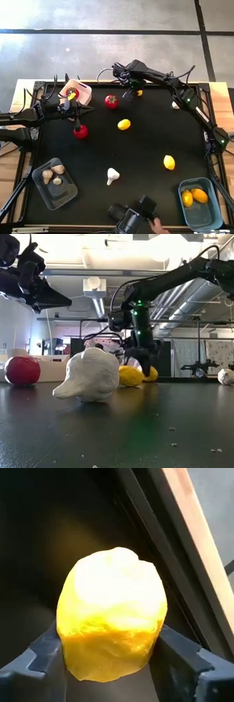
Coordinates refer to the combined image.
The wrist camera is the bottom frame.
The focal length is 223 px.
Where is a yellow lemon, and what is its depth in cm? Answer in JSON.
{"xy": [112, 622], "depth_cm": 7.6}
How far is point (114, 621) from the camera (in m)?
0.076
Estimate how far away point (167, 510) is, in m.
0.134
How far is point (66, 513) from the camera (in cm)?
12.0
